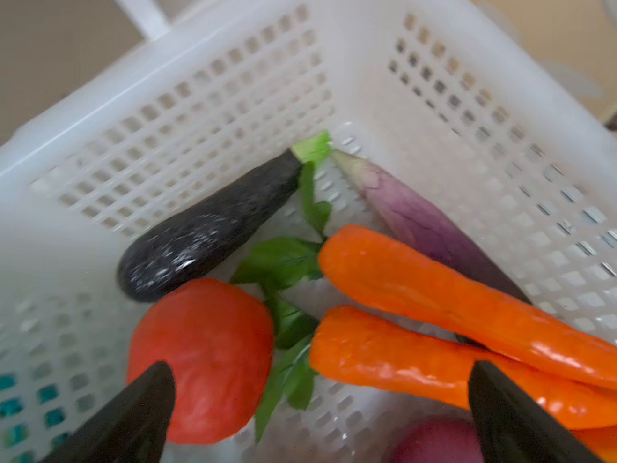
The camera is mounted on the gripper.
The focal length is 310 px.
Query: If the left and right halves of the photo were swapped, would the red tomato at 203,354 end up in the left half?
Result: No
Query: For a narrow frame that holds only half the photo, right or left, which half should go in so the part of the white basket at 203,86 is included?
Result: Left
